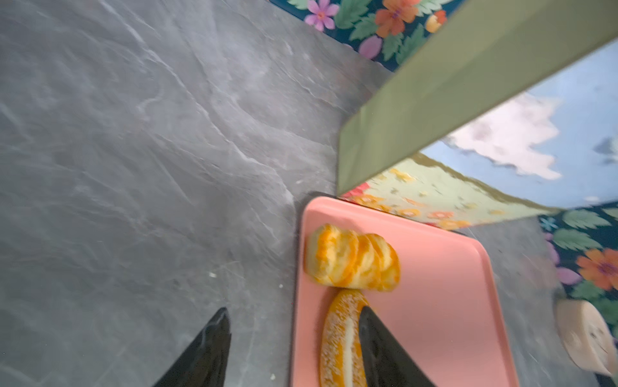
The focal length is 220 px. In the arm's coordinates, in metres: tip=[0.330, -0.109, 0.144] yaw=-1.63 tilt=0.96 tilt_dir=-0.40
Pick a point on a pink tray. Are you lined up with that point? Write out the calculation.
Pink tray: pixel (441, 313)
Spot straight below the gripper: (232, 309)
Gap right in the image ≈ 0.297 m
Gap up in the image ≈ -0.012 m
Image right, in the arm's axes = (cos(yaw), sin(yaw)) = (cos(-1.63), sin(-1.63)) = (-0.059, -0.998)
Image up, in the arm's axes = (-sin(yaw), cos(yaw)) = (0.998, -0.059)
Move = gap right × image right + gap up × image up = 0.297 × (-0.059, -0.998) + (-0.012) × (0.998, -0.059) = (-0.029, -0.296) m
Goal = tip + move = (0.330, -0.109) + (-0.029, -0.296) = (0.301, -0.405) m
Length of the move = √((-0.029)² + (-0.296)²) = 0.297 m
Lined up (within 0.02 m)? 0.297 ≥ 0.02, so no
